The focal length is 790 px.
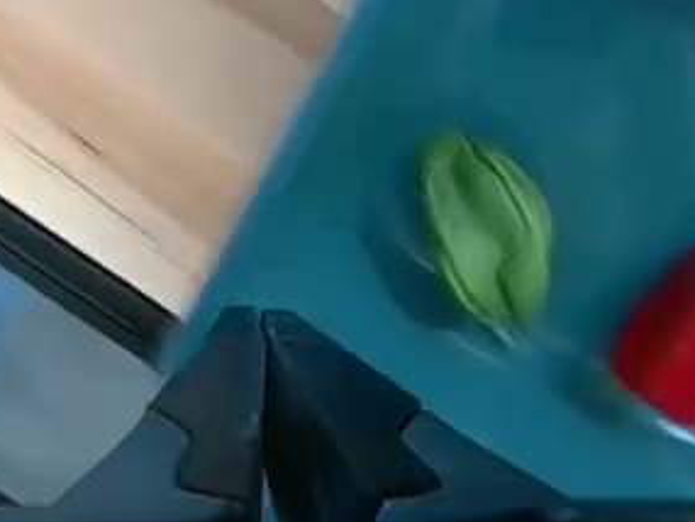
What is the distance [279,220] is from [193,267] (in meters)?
0.031

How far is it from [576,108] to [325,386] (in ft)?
0.340

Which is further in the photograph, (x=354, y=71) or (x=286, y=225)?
(x=286, y=225)

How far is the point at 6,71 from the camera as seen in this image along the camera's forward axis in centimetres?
18.3

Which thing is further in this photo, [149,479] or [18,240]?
[18,240]

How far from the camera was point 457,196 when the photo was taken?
17.0 centimetres

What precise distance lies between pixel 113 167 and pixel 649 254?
0.401ft

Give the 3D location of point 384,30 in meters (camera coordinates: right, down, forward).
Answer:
(0.007, -0.047, 0.162)

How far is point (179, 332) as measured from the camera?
0.214 metres

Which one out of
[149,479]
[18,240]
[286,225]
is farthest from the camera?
[18,240]

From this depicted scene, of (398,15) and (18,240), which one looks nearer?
(398,15)

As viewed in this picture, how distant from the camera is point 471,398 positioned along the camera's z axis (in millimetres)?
201

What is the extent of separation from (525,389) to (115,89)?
119 mm

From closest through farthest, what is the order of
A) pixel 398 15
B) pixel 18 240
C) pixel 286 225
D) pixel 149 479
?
pixel 149 479 → pixel 398 15 → pixel 286 225 → pixel 18 240

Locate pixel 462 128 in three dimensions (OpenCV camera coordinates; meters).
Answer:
(0.023, -0.028, 0.169)

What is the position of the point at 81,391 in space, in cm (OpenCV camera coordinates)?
(-46.9, 23.2, 135.7)

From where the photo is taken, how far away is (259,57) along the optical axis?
171 millimetres

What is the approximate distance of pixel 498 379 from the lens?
0.197 m

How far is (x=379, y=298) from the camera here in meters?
0.192

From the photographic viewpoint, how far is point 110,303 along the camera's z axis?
0.705 feet

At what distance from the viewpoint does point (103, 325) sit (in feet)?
0.722

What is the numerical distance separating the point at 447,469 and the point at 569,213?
0.116 m

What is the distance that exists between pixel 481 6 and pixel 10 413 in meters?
1.458
